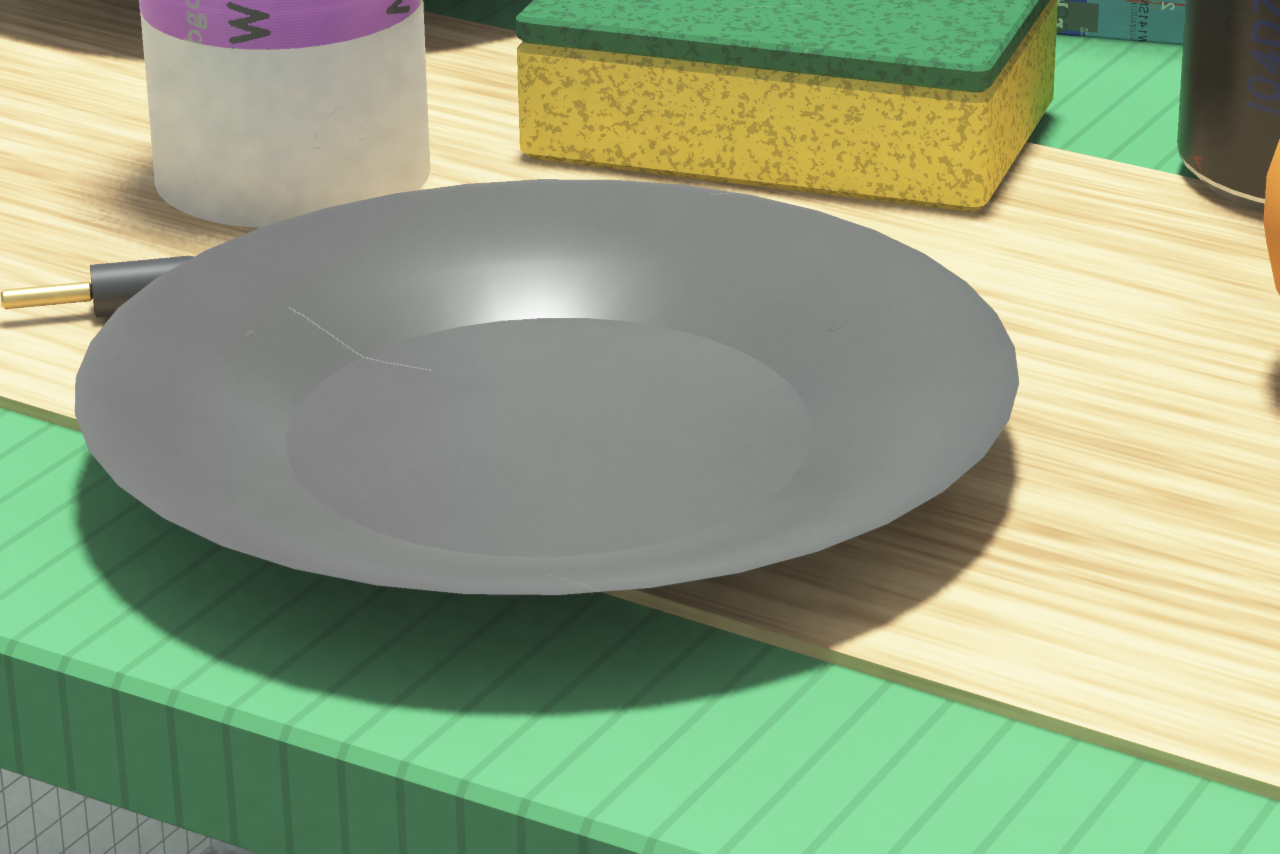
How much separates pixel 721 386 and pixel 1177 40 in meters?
0.223

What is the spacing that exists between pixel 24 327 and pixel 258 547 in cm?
13.8

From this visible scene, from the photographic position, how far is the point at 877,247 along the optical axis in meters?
0.679

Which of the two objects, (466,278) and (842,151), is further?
(842,151)

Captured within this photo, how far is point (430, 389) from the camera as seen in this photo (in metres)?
0.656

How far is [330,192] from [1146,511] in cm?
20.3

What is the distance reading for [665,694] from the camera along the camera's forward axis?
22.42 inches

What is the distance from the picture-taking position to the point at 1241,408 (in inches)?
25.72

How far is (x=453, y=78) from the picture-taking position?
81.0 centimetres

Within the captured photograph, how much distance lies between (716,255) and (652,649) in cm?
12.9

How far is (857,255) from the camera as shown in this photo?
679 millimetres

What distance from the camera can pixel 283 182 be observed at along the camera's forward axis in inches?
28.72

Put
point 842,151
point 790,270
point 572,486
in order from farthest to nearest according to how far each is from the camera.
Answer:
point 842,151 → point 790,270 → point 572,486

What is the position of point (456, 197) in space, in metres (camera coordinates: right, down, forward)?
(-0.037, -0.046, 0.704)

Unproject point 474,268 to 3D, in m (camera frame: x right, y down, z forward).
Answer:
(-0.033, -0.031, 0.690)

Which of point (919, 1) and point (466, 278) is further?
point (919, 1)

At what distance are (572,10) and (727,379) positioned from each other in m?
0.129

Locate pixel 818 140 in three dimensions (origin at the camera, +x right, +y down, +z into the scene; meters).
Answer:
(0.038, -0.061, 0.739)

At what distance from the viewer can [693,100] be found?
2.443ft

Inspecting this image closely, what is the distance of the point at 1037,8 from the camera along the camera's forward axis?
29.84 inches

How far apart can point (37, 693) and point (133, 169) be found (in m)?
0.204

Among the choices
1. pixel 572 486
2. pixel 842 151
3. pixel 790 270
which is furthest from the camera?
pixel 842 151

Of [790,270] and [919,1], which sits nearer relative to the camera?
[790,270]
